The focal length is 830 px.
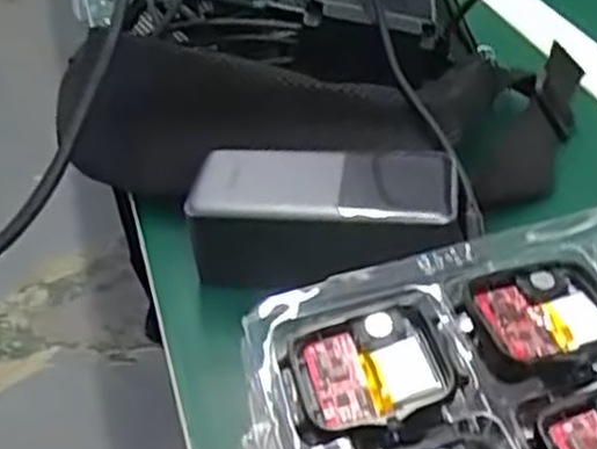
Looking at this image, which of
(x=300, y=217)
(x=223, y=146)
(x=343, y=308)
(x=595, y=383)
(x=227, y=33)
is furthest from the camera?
(x=227, y=33)

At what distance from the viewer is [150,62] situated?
1.520 ft

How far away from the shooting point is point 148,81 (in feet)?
1.525

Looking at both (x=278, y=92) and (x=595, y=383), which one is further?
(x=278, y=92)

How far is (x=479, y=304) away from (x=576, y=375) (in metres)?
0.036

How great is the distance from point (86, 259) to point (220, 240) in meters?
1.105

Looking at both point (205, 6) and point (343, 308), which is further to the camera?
point (205, 6)

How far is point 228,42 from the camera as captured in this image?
0.490 metres

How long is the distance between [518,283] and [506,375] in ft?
0.122

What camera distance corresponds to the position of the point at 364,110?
1.509ft

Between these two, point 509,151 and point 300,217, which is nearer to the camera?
point 300,217

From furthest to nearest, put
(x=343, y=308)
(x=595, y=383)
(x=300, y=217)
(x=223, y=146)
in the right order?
(x=223, y=146) → (x=300, y=217) → (x=343, y=308) → (x=595, y=383)

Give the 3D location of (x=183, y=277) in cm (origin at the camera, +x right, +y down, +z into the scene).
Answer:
(-6.2, 2.9, 45.9)

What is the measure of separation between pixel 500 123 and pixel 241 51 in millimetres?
159

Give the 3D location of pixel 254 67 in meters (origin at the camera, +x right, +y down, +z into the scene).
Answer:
(-0.025, -0.090, 0.472)

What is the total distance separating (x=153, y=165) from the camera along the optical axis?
17.82 inches

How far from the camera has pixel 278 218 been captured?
394mm

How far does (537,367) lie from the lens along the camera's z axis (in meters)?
0.236

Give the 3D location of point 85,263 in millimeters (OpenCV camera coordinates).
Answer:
(-370, 67, 1468)

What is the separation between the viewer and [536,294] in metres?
0.257

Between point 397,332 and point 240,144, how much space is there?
8.25 inches

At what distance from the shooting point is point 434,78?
1.626 ft

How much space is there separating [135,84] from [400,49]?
0.501 ft
